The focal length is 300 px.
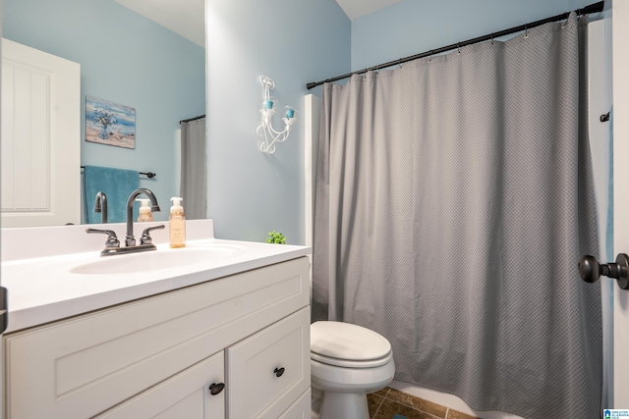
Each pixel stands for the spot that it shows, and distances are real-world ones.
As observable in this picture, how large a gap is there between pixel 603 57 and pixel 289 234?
1.65 meters

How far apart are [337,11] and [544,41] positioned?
1.38 meters

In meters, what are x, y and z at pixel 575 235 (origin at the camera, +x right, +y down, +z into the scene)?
(1.11, 0.11, 1.28)

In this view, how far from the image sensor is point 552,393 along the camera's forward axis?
1356 millimetres

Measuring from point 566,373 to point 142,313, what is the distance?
169 cm

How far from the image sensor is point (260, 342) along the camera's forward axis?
837 millimetres

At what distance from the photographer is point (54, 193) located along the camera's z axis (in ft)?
2.94

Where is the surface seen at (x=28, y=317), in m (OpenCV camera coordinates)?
(-0.43, 0.16, 0.45)

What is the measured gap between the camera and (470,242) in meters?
1.53

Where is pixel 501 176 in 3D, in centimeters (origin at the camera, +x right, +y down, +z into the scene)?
(93, -17, 150)

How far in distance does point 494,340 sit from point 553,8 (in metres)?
1.84

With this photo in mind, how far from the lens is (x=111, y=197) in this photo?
1.02 m

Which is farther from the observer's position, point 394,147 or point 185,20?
point 394,147

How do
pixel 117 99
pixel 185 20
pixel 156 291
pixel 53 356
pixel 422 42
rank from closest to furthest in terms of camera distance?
pixel 53 356 → pixel 156 291 → pixel 117 99 → pixel 185 20 → pixel 422 42

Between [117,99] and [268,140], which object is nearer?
[117,99]

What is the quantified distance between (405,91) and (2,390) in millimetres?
1855

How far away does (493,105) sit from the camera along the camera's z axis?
1485 millimetres

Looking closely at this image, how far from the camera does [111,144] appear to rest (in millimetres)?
1035

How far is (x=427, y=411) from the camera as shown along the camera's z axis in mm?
1612

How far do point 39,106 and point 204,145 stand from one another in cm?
54

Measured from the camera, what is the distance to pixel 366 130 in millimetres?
1820

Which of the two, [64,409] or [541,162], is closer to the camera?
[64,409]

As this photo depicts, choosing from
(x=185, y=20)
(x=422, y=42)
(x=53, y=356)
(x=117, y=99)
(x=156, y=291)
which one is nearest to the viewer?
(x=53, y=356)
